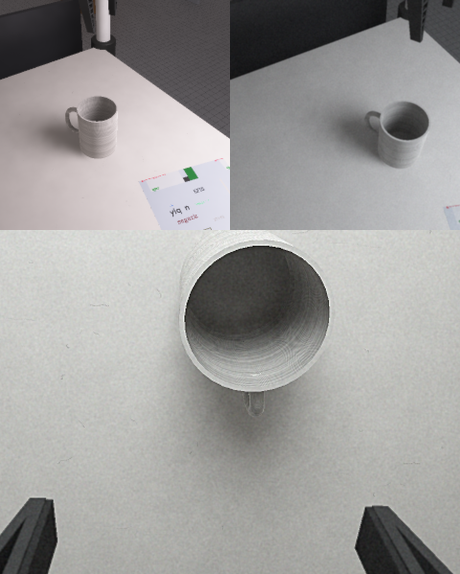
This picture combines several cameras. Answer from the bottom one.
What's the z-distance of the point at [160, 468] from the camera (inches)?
About 17.5 in.
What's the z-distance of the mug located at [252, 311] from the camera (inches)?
About 15.3 in.
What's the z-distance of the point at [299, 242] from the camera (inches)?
About 14.8 in.
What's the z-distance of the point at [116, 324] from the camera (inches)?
About 15.2 in.
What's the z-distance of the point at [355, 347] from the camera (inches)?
About 16.3 in.
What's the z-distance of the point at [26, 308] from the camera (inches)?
About 14.7 in.
